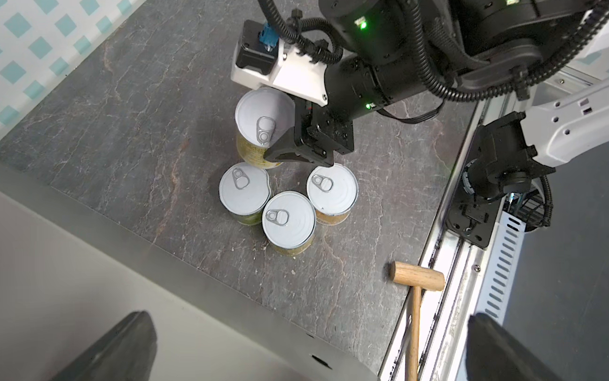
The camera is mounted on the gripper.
### How far away does the short yellow-label can at 264,121 sit from the point where this was shot?
A. 17 cm B. 36 cm
B

### Say whether the spot at pixel 156,117 is located less than 70 cm from the camera that shot this.
A. No B. Yes
B

### What's the distance between the short yellow-label can at 264,121 and the spot at pixel 208,183?
A. 31 cm B. 14 cm C. 21 cm
C

### which of the spot at pixel 434,345 and the spot at pixel 437,4 does the camera see from farther away
A. the spot at pixel 437,4 B. the spot at pixel 434,345
B

### I want to know how far the spot at pixel 601,320 is from the camera.
A. 91 cm B. 47 cm
B

### Which is the closer of the two, the spot at pixel 519,311 or the spot at pixel 529,34?
A. the spot at pixel 529,34 B. the spot at pixel 519,311
A

